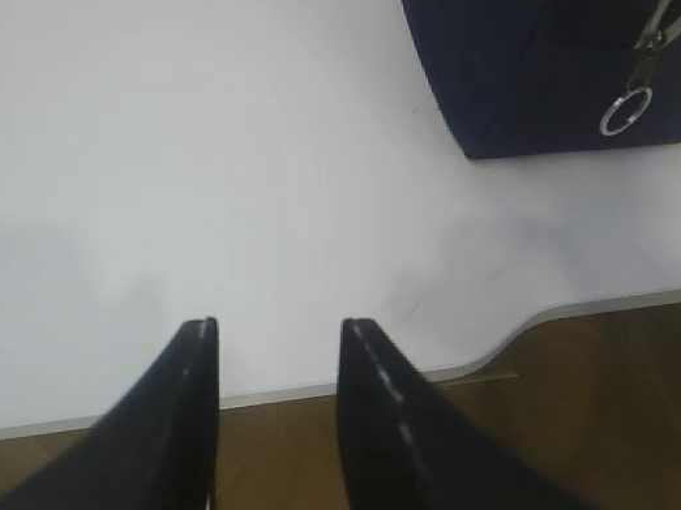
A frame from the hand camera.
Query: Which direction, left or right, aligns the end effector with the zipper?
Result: Right.
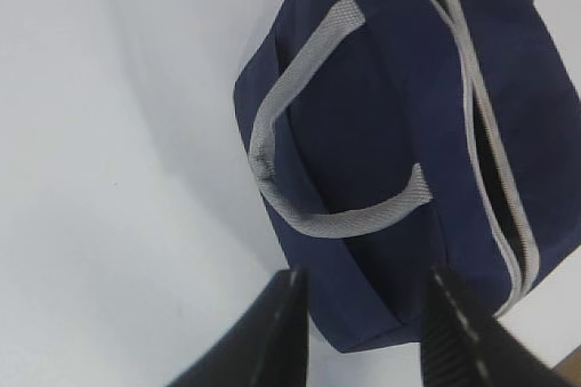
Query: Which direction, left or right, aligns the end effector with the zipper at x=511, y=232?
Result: Right.
